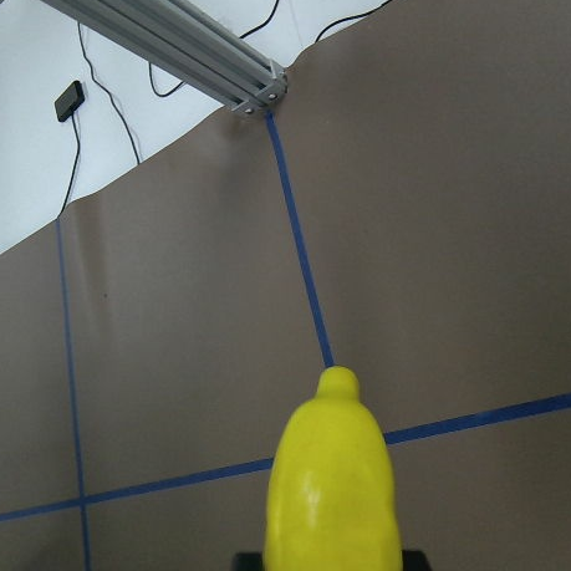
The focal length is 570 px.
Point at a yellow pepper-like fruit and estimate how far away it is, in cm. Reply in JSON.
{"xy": [332, 521], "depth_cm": 13.8}
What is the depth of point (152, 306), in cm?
70.3
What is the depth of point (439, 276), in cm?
49.3
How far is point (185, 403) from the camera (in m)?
0.647
